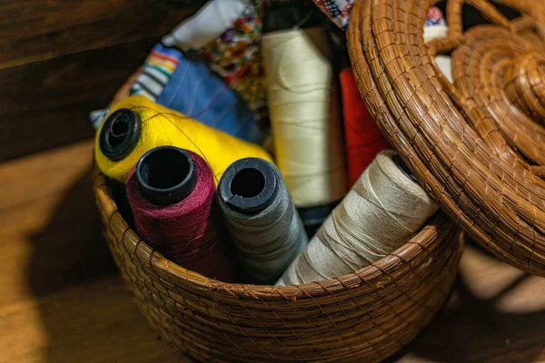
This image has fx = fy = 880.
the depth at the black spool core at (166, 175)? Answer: 47.0 cm.
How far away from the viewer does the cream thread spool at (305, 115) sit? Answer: 53.5 cm.
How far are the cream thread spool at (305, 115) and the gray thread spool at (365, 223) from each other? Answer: 9.0 cm.
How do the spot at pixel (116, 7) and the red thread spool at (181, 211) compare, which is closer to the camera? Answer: The red thread spool at (181, 211).
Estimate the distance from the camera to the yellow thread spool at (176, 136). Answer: 49.9 cm.
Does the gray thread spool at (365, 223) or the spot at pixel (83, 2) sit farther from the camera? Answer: The spot at pixel (83, 2).
